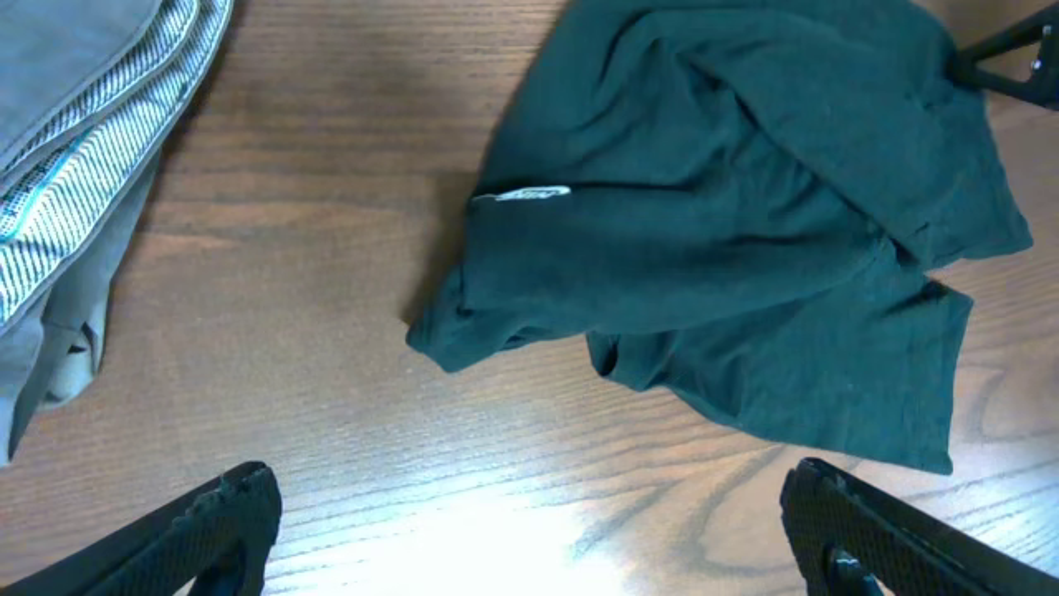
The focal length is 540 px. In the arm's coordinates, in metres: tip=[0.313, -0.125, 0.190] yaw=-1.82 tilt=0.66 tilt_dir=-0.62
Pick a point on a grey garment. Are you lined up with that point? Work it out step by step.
Grey garment: pixel (53, 341)
Going straight down, the gripper lands at: (430, 415)
Gap right in the picture ≈ -0.150 m
Gap up in the picture ≈ 0.032 m
Picture right, in the arm's axes = (cos(yaw), sin(yaw)) = (cos(-1.82), sin(-1.82)) = (-0.247, -0.969)
Picture up, in the arm's axes = (-sin(yaw), cos(yaw)) = (0.969, -0.247)
Move = gap right × picture right + gap up × picture up = -0.150 × (-0.247, -0.969) + 0.032 × (0.969, -0.247) = (0.068, 0.137) m
Goal = tip + move = (0.313, -0.125) + (0.068, 0.137) = (0.381, 0.012) m
Length of the move = √(0.068² + 0.137²) = 0.153 m
Lined up (within 0.02 m)? 0.153 ≥ 0.02, so no
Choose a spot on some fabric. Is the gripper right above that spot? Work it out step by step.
Fabric: pixel (755, 139)
Going straight down, the gripper lands at: (430, 415)
Gap right in the picture ≈ 0.206 m
Gap up in the picture ≈ 0.178 m
Picture right, in the arm's axes = (cos(yaw), sin(yaw)) = (cos(-1.82), sin(-1.82)) = (-0.247, -0.969)
Picture up, in the arm's axes = (-sin(yaw), cos(yaw)) = (0.969, -0.247)
Move = gap right × picture right + gap up × picture up = 0.206 × (-0.247, -0.969) + 0.178 × (0.969, -0.247) = (0.122, -0.244) m
Goal = tip + move = (0.313, -0.125) + (0.122, -0.244) = (0.435, -0.369) m
Length of the move = √(0.122² + (-0.244)²) = 0.273 m
Lined up (within 0.02 m)? 0.273 ≥ 0.02, so no
